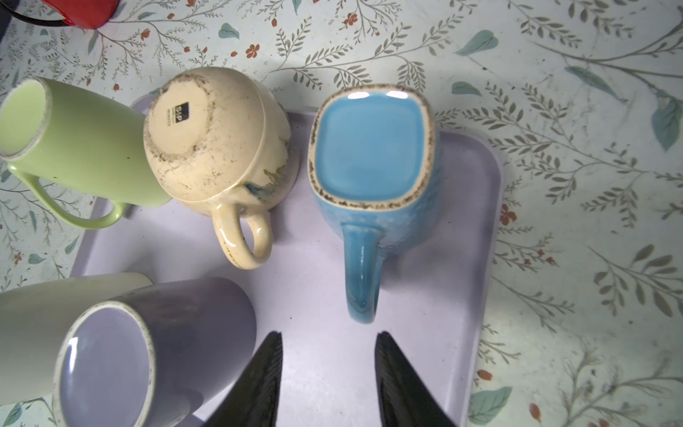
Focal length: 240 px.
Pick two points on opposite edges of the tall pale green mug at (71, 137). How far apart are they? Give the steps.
True size ≈ 13.0 cm
Edges: (53, 80), (102, 228)
Size in pixels = √((102 − 53)² + (228 − 80)²) = 156 px
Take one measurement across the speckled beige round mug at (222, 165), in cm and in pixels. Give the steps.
True size ≈ 8.9 cm
Edges: (182, 203), (283, 110)
Size in pixels = √((283 − 182)² + (203 − 110)²) = 137 px
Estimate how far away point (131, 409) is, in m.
0.125
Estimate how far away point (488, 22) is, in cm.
19.8
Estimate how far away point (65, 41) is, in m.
0.355
